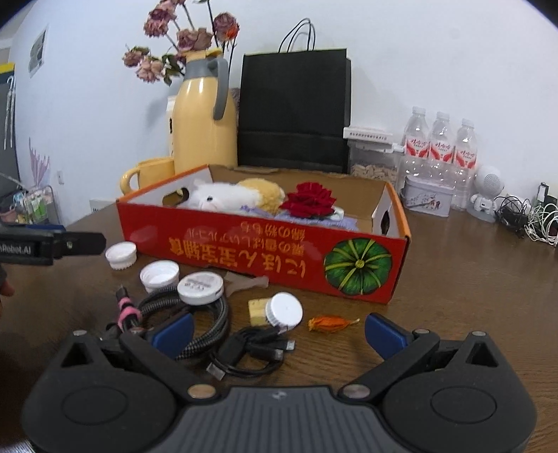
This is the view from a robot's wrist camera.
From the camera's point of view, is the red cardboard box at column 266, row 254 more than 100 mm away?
yes
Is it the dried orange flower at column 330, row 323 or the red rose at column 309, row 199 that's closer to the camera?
dried orange flower
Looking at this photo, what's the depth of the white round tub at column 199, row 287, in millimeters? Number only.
210
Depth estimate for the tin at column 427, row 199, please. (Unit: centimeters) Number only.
47.8
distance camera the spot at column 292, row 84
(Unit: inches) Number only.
20.7
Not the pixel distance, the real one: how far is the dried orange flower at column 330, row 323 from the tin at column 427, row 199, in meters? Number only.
0.412
